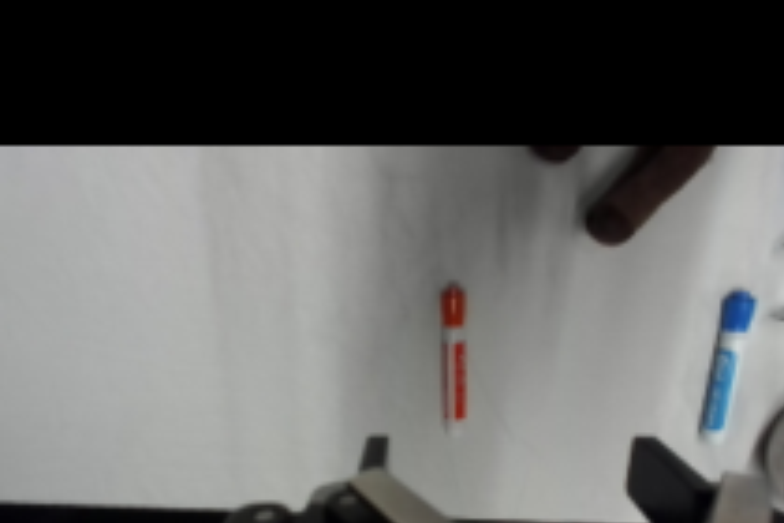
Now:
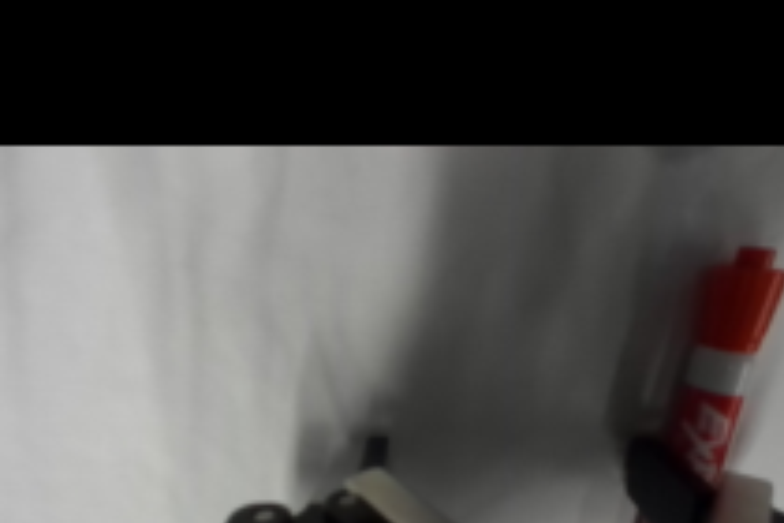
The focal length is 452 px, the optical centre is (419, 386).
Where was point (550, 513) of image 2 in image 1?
[561, 394]
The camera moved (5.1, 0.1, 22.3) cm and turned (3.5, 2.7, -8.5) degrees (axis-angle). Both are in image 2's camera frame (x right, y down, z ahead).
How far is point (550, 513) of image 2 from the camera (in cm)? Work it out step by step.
Match in image 1: (561, 394)
Lens distortion: small
Without the rotation = (561, 394) rotated by (-3.5, -2.7, 8.5) degrees = (534, 440)
Shift in y = 440 - 513 = -73 px
Pixels from centre = 440 - 386 = 54 px
Depth = (focal length * move down - pixels from centre * move ahead) / shift = (452 * 0.1 - 54 * 22.3) / (-73) = (45.2 - 1204.2) / (-73) = -1159 / (-73) = 15.9 cm
